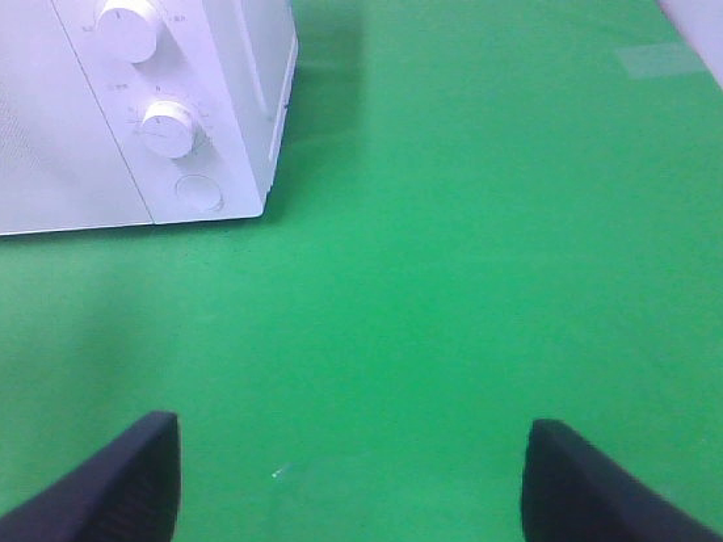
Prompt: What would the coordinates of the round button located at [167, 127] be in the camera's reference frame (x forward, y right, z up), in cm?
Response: 45.0, -12.8, 11.1

